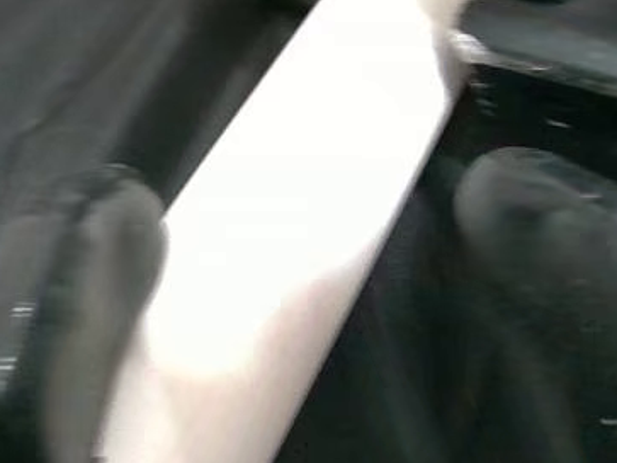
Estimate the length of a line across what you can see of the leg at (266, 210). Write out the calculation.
Physical size ≈ 3.6 cm
Edge pixels: (194, 173), (373, 265)
Size in pixels = √((373 − 194)² + (265 − 173)²) = 201 px
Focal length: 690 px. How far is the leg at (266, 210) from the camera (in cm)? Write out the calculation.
Distance from the camera = focal length × physical size ÷ size in pixels = 690 × 3.6 ÷ 201 = 12.4 cm
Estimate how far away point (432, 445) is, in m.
0.111
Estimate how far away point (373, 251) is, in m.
0.114
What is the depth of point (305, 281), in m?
0.108
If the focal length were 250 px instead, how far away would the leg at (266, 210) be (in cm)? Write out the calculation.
Distance from the camera = focal length × physical size ÷ size in pixels = 250 × 3.6 ÷ 201 = 4.5 cm
